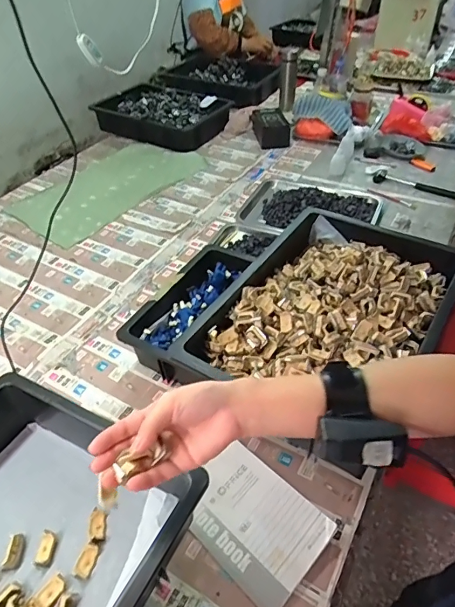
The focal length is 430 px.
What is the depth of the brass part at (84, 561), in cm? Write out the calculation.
Opposite edges: (95, 543), (78, 578)
Actual size ≈ 4.2 cm
Size in the image = √((95 - 78)² + (578 - 543)²) = 39 px
Distance from the camera = focal length · actual size / size in the image = 430 · 4.2 / 39 = 46.3 cm
